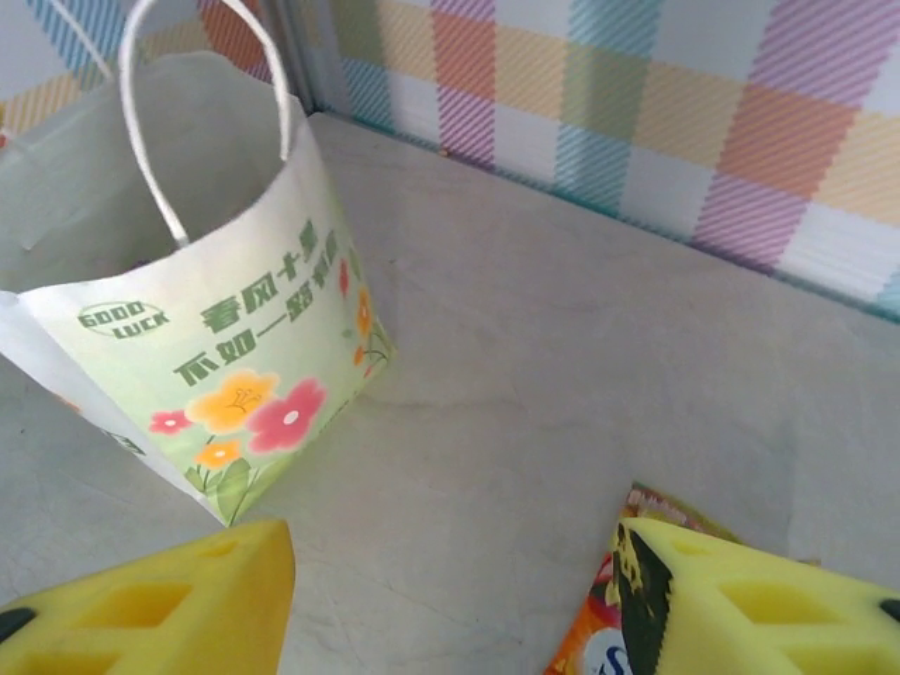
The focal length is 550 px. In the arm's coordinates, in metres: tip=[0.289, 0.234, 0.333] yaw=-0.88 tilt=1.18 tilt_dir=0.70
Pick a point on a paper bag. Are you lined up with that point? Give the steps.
Paper bag: pixel (241, 339)
Where the gripper would land if it went straight down: below the image
Offset right in the image ~ -0.119 m
Offset up in the image ~ 0.165 m
Image right, in the arm's axes = (cos(yaw), sin(yaw)) = (cos(-0.88), sin(-0.88)) = (0.637, -0.771)
Image up, in the arm's axes = (-sin(yaw), cos(yaw)) = (0.771, 0.637)
Move = offset right * image right + offset up * image up = -0.119 * (0.637, -0.771) + 0.165 * (0.771, 0.637) = (0.051, 0.197) m
Target = tip + move = (0.289, 0.234) + (0.051, 0.197) = (0.340, 0.431) m
Distance to move = sqrt(0.051**2 + 0.197**2) = 0.203 m
Lined up (within 0.02 m)? 0.203 >= 0.02, so no
